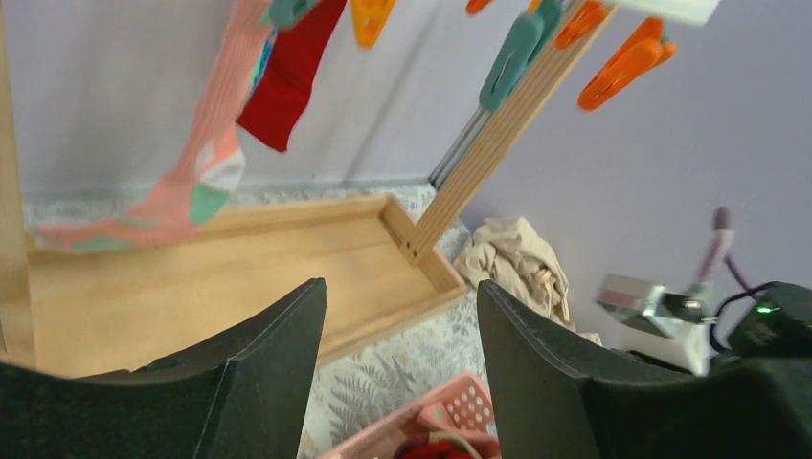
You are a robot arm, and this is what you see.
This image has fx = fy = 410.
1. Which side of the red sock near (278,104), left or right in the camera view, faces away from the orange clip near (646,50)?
Left.
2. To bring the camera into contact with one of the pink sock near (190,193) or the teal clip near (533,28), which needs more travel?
The pink sock.
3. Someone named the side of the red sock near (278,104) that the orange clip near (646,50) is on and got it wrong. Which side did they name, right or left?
Left.
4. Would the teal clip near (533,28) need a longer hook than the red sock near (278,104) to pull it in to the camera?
No.
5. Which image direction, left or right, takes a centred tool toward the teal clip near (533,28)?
Right.
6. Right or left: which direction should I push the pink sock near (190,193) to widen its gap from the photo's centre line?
Left.
